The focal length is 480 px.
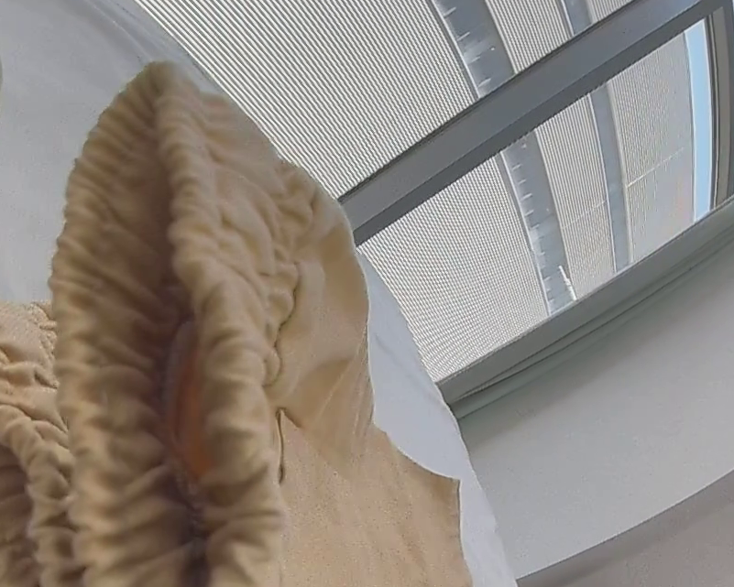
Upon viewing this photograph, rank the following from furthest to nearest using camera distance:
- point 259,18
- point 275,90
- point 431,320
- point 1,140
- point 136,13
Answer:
point 431,320
point 275,90
point 259,18
point 136,13
point 1,140

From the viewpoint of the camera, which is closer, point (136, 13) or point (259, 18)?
point (136, 13)

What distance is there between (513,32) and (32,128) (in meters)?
1.549

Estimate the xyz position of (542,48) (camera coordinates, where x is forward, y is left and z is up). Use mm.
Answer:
(1504, -581, 756)

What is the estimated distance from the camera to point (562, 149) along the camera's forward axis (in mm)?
1642

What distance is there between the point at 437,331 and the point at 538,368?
529 millimetres

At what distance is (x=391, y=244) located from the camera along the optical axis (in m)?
1.638

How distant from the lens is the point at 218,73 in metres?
1.138

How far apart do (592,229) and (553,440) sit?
84.2 cm

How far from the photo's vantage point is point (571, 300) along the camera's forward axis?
2.166 meters

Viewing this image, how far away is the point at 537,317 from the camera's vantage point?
215.2 centimetres

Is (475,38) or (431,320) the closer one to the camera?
(475,38)

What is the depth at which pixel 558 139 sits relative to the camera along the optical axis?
1.610 metres

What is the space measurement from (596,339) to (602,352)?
2.37 inches

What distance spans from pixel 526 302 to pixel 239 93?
4.600ft

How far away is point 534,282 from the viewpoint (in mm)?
2002

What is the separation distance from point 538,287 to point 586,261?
23.2 cm

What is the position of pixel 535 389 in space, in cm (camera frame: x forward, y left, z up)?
(216.1, -75.6, -39.2)

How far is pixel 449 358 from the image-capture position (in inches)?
83.10

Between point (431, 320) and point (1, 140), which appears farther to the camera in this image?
point (431, 320)

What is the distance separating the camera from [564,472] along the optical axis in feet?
6.366

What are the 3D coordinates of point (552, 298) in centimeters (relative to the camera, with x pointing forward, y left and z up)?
(210.6, -78.3, -0.6)

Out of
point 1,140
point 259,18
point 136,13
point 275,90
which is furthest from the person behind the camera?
point 275,90
